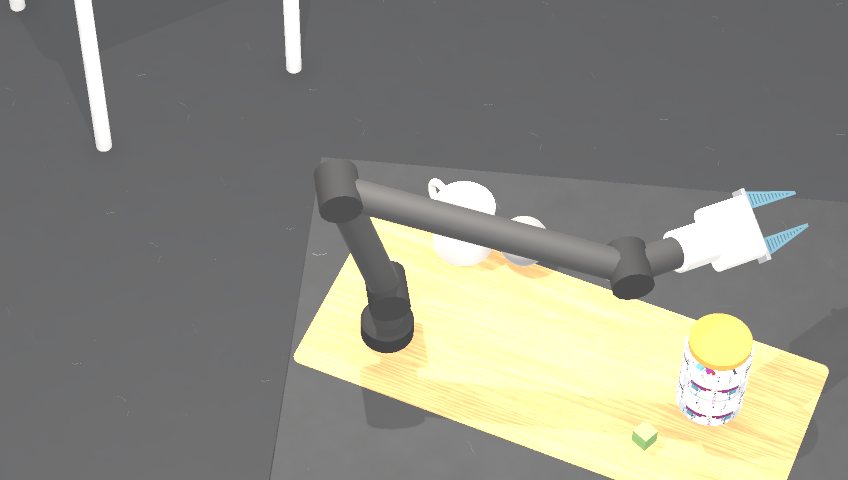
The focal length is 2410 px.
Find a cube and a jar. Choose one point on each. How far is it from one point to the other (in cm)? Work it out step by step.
Cube: at (644, 435), depth ≈ 302.3 cm
Jar: at (714, 369), depth ≈ 295.7 cm
Offset in the image plane ≈ 11.8 cm
Depth offset = 302.3 − 295.7 = 6.6 cm
Total distance = √(offset in the image plane² + depth offset²) = √(11.8² + 6.6²) = 13.5 cm
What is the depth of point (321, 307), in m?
3.160
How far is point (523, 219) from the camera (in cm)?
317.1
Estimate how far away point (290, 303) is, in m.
4.080
